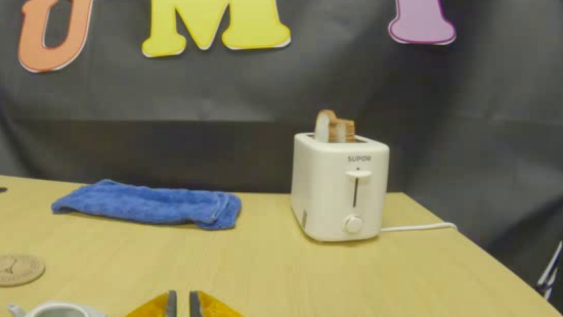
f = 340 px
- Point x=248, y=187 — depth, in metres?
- roughly 0.725 metres
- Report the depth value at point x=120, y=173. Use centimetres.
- roughly 74.1 centimetres
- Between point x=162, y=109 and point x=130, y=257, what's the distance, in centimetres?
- roughly 43.3 centimetres
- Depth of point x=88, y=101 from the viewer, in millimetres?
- roughly 723 millimetres
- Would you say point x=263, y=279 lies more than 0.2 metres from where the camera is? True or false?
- true
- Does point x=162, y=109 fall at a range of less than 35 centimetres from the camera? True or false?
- false
